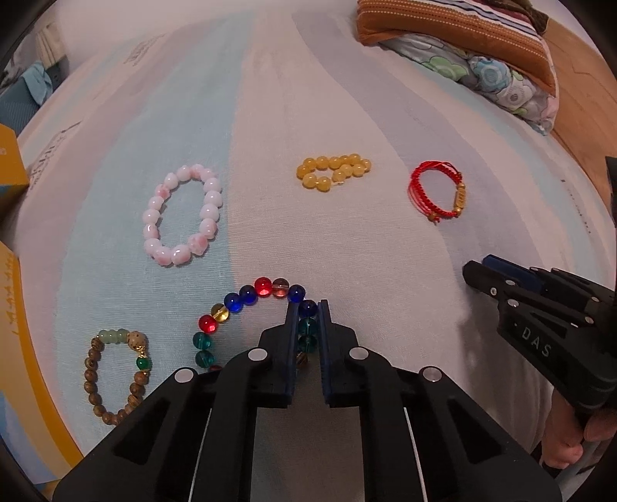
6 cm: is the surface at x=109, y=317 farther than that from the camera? yes
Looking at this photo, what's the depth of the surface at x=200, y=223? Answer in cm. 13.8 cm
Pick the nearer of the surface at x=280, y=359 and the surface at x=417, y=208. the surface at x=280, y=359
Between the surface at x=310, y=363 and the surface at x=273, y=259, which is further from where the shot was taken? the surface at x=273, y=259
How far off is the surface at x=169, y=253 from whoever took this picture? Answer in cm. 12.1 cm
